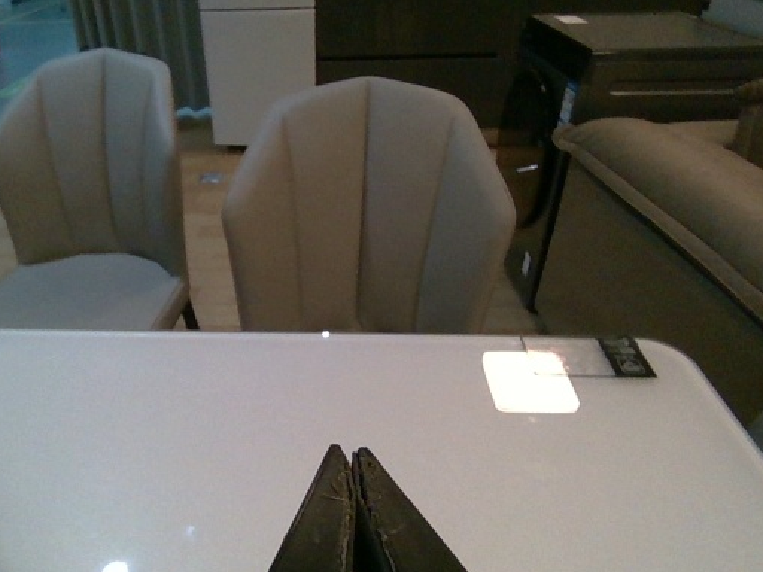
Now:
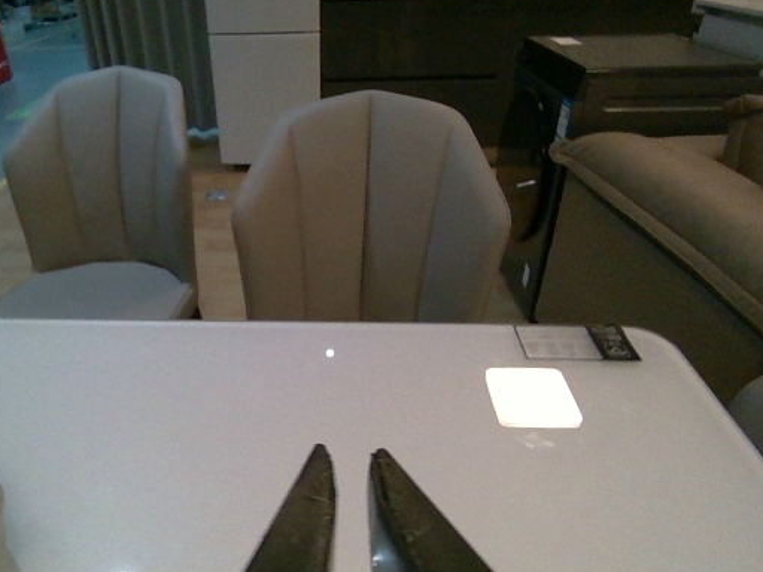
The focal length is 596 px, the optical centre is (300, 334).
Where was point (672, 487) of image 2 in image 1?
[691, 519]
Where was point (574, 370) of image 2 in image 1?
[585, 386]
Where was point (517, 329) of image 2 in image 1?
[524, 340]
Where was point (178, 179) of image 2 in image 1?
[166, 168]
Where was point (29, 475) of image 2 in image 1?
[1, 508]
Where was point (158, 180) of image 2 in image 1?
[146, 170]
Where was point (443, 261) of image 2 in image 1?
[444, 259]
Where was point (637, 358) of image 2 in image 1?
[652, 374]
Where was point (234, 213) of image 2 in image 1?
[226, 208]
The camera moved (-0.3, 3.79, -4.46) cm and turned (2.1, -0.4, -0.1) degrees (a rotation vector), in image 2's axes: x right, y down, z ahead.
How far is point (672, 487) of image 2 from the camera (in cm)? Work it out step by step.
In image 1: (691, 519)
Lens distortion: small
With the camera's turn undone = (691, 519) rotated by (-2.1, 0.4, 0.1) degrees = (701, 545)
Parallax in y = 545 - 487 = 58 px
Pixels from centre = 545 - 334 = 211 px
Depth = (focal length * move down - pixels from centre * move ahead) / parallax = (596 * 3.79 - 211 * (-4.46)) / 58 = (2258.84 - (-941.06)) / 58 = 3199.9 / 58 = 55.2 cm
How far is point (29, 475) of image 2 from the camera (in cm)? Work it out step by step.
In image 1: (1, 508)
Lens distortion: small
With the camera's turn undone = (1, 508) rotated by (-2.1, 0.4, 0.1) degrees = (2, 531)
Parallax in y = 531 - 475 = 56 px
Pixels from centre = 531 - 334 = 197 px
Depth = (focal length * move down - pixels from centre * move ahead) / parallax = (596 * 3.79 - 197 * (-4.46)) / 56 = (2258.84 - (-878.62)) / 56 = 3137.46 / 56 = 56.0 cm
